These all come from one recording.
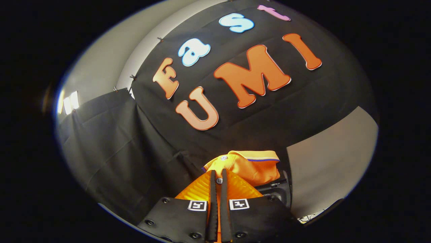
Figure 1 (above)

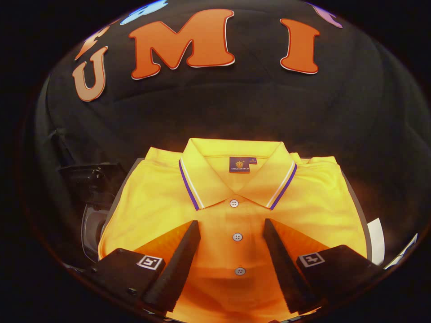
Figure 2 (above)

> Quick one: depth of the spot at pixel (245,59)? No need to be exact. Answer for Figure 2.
About 15 inches from the camera.
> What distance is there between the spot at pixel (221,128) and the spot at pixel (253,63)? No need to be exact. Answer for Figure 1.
~21 inches
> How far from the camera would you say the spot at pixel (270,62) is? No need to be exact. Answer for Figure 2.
Approximately 15 inches.
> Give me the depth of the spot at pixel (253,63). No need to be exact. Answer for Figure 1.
About 20 inches from the camera.
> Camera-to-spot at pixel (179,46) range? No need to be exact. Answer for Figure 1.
The camera is 23 inches from the spot at pixel (179,46).
